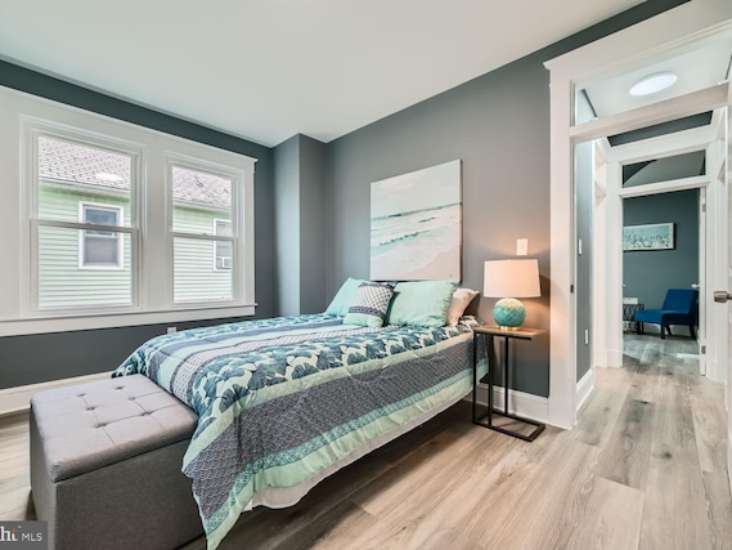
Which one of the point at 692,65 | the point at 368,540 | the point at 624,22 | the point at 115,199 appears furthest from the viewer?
the point at 115,199

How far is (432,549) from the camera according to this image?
1.25m

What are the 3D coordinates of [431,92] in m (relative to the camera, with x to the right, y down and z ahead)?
(0.58, -1.61, 2.94)

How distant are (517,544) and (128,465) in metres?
1.46

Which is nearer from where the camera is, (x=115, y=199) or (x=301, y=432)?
(x=301, y=432)

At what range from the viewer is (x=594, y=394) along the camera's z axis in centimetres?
284

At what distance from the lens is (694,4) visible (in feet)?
5.86

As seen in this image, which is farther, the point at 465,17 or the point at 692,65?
the point at 692,65

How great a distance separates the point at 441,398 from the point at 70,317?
3.05 m

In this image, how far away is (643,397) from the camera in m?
2.74

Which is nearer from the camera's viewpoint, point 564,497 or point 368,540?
point 368,540

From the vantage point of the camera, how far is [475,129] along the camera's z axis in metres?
2.73

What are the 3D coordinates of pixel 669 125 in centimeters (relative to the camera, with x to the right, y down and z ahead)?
(314, -154, 339)

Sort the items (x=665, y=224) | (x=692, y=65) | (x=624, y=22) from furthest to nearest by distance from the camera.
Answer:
(x=665, y=224), (x=692, y=65), (x=624, y=22)

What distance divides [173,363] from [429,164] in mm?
2531

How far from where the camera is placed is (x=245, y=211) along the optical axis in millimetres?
3952

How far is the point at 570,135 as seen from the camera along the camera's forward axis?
2.22 meters

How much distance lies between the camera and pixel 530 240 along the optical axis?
2.41 metres

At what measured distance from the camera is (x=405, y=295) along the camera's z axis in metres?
2.66

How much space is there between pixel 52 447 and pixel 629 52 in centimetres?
337

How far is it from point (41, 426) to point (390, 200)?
286 centimetres

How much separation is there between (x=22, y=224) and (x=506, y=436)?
3.87 meters

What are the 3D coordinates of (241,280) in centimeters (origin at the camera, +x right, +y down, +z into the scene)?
(-146, 6, 394)
